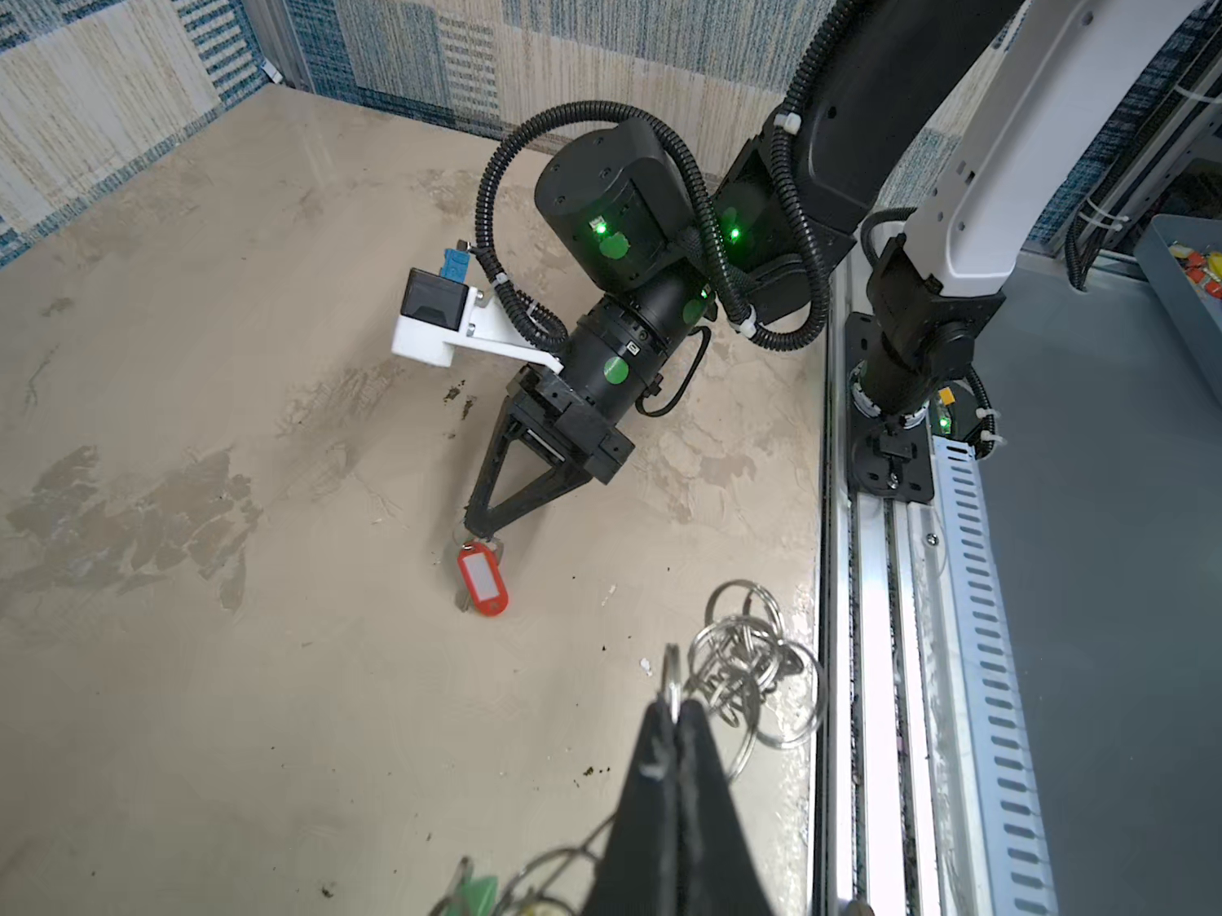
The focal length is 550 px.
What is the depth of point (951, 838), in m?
0.324
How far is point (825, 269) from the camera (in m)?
0.302
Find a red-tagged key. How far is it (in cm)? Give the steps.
Location: (481, 579)
Endpoints: (469, 542), (497, 615)
Size in pixels = √((497 - 469)² + (615 - 542)²) = 78 px
Actual size ≈ 4.8 cm
Distance = focal length · actual size / size in pixels = 550 · 4.8 / 78 = 33.8 cm
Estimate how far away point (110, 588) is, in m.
0.335
